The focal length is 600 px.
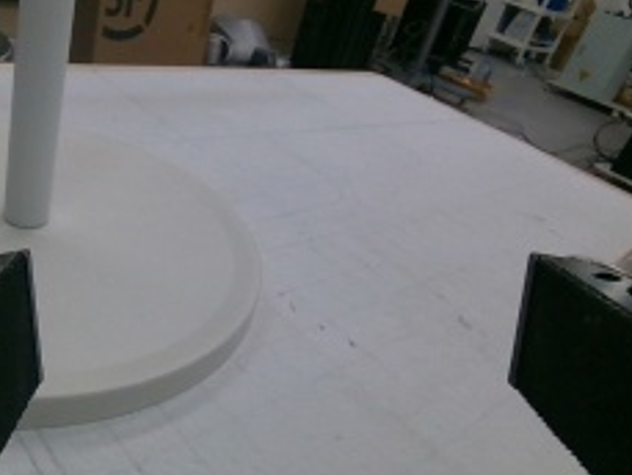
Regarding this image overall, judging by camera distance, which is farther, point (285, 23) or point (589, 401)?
point (285, 23)

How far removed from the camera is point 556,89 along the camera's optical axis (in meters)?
4.516

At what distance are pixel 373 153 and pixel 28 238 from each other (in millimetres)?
341

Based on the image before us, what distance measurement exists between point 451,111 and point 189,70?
34.4cm

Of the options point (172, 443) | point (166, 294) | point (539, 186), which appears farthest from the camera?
point (539, 186)

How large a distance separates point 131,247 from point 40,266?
43 mm

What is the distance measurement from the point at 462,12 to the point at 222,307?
155.24 inches

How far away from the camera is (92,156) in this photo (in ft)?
1.046

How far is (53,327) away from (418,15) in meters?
3.797

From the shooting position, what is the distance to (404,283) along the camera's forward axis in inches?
13.36

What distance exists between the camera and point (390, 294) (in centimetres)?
32.4

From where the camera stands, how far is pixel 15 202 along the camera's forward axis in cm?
23.6

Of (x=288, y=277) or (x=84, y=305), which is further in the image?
(x=288, y=277)

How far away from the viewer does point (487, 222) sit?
46.7 cm

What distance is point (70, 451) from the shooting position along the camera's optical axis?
171 mm

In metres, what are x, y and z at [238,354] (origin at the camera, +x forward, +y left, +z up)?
(0.238, 0.031, -0.047)

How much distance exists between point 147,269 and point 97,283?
25 millimetres

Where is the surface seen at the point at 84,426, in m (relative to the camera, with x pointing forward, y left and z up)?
(0.181, 0.074, -0.061)

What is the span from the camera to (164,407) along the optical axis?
0.656ft

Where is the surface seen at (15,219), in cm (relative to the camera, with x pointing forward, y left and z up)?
(23.9, 12.8, 0.8)

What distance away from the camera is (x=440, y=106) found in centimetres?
77.7

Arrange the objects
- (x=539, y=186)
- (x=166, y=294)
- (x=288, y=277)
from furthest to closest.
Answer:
(x=539, y=186), (x=288, y=277), (x=166, y=294)

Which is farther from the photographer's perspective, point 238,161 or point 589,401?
point 238,161
